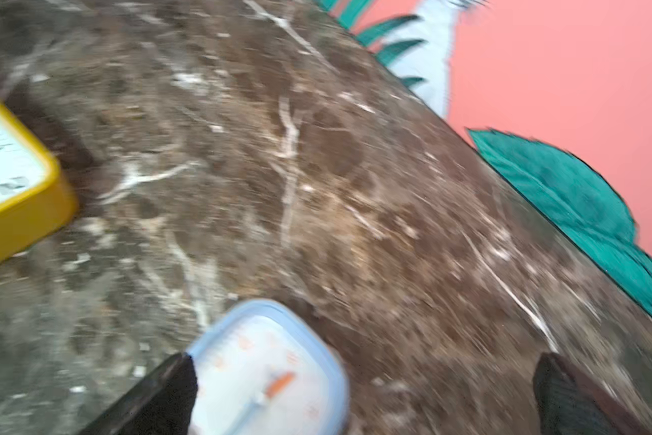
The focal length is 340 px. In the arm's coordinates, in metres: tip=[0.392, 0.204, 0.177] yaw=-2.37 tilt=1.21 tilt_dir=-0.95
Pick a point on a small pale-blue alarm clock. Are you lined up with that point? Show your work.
Small pale-blue alarm clock: pixel (265, 387)
Spot straight below the gripper: (282, 428)
Offset right in the picture ≈ -0.013 m
Offset up in the picture ≈ 0.017 m
Picture right, in the arm's axes = (cos(yaw), sin(yaw)) = (cos(-2.37), sin(-2.37)) = (-0.717, -0.697)
Picture up, in the arm's axes = (-sin(yaw), cos(yaw)) = (0.697, -0.717)
Move = offset right · picture right + offset up · picture up = -0.013 · (-0.717, -0.697) + 0.017 · (0.697, -0.717) = (0.021, -0.003) m
New position = tip + move = (0.392, 0.204) + (0.021, -0.003) = (0.413, 0.201) m
Length of the move = √(0.021² + (-0.003)²) = 0.021 m
Lined up (within 0.02 m)? 0.021 ≥ 0.02, so no
